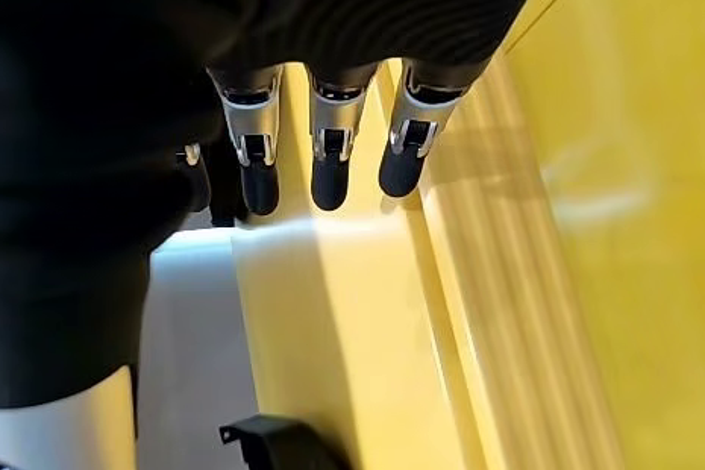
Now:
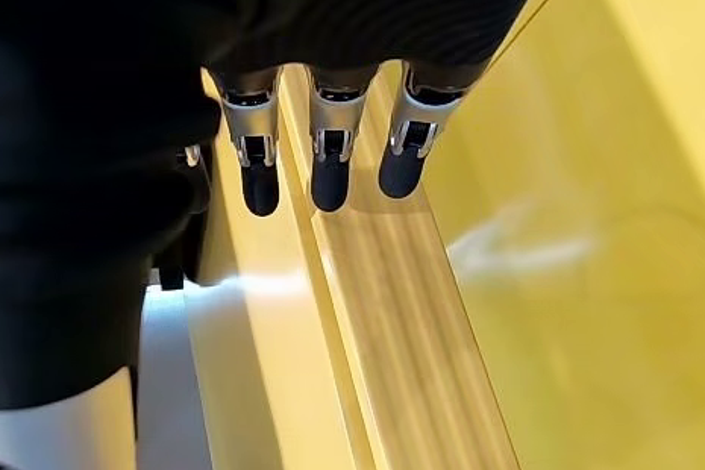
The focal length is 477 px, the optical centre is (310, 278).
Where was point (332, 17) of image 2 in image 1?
on the gripper
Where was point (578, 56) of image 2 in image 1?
out of view
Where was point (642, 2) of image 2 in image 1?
out of view
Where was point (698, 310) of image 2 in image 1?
out of view
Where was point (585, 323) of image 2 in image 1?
[637, 275]
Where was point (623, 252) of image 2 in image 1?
[684, 203]
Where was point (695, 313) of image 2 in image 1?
out of view
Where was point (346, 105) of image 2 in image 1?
on the gripper
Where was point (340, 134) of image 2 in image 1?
on the gripper
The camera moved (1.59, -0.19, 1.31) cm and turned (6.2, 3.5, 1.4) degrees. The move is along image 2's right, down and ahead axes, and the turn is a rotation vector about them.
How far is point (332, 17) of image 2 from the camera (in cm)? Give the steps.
Match in image 1: it moves with the camera, so can't triangulate
Depth ≈ 6.9 cm
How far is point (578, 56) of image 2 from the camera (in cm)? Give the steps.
Match in image 1: out of view, so can't triangulate
Depth ≈ 33.0 cm
